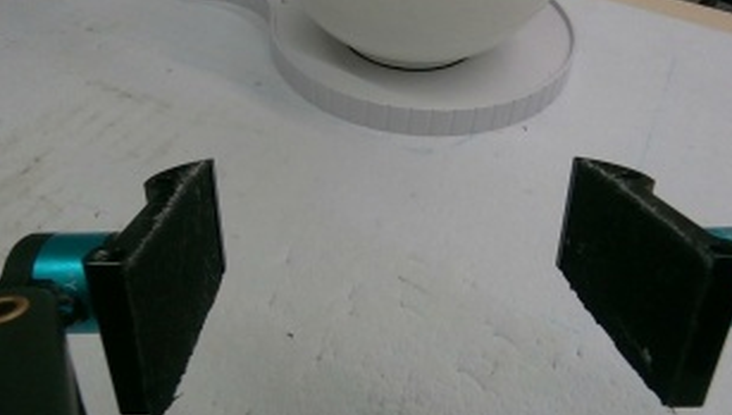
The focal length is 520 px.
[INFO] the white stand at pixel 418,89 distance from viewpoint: 9.8 in.
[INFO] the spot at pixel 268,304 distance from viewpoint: 7.2 in.
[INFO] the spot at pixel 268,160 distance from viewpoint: 9.1 in.
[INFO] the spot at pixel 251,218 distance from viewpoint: 8.2 in.
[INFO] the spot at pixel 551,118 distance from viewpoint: 10.1 in.
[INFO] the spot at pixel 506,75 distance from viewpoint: 10.2 in.
